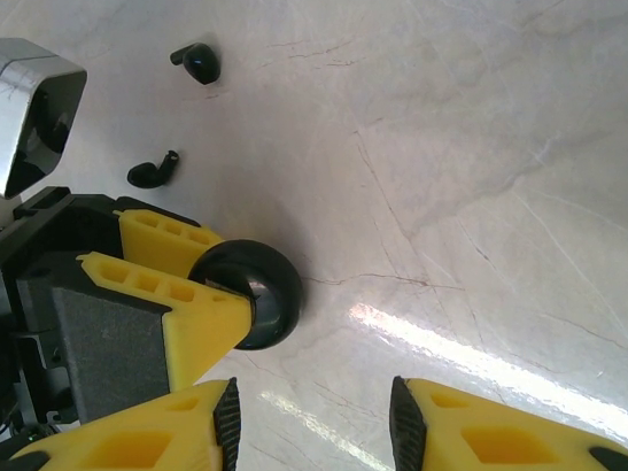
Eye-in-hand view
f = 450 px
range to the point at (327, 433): 8 in
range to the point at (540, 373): 5 in
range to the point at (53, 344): 6 in
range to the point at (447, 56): 5 in
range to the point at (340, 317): 7 in
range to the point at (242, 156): 8 in
